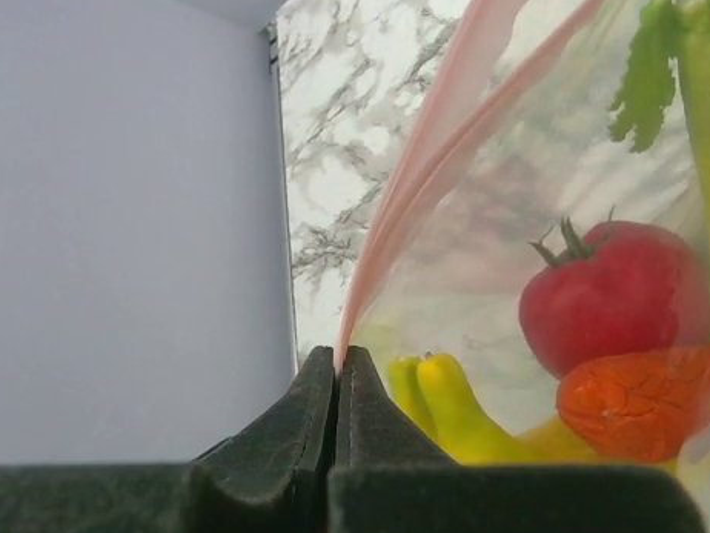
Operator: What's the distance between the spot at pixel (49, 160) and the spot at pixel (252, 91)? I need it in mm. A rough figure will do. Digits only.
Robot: 302
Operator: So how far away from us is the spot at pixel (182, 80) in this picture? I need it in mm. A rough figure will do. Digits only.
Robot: 771
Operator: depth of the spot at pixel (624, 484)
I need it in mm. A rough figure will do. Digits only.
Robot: 33
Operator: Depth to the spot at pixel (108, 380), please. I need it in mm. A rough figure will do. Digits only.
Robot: 616
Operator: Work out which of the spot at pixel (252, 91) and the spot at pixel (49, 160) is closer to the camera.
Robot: spot at pixel (49, 160)
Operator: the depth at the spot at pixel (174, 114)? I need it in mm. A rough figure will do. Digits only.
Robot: 751
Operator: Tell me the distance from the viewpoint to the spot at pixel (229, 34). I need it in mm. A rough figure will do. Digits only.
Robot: 844
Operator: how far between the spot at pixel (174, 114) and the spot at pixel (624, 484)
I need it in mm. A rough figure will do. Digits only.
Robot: 782
